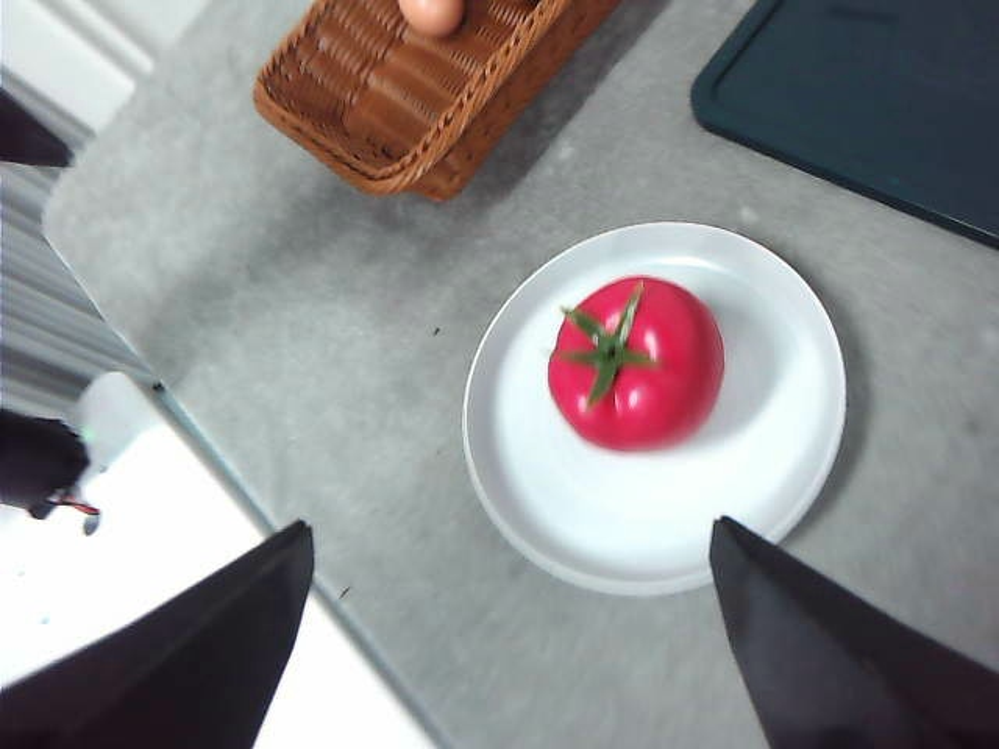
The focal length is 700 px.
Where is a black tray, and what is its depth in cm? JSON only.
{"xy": [871, 94], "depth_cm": 36.1}
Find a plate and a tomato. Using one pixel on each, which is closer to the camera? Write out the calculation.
Plate: pixel (612, 521), depth ≈ 33.9 cm
Tomato: pixel (643, 394), depth ≈ 30.1 cm
Comparison: 30.1 < 33.9
Closer to the camera: tomato
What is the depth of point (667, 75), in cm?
42.6
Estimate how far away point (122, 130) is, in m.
0.682
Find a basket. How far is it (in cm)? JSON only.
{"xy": [400, 110], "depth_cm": 51.0}
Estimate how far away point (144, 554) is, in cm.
46.5
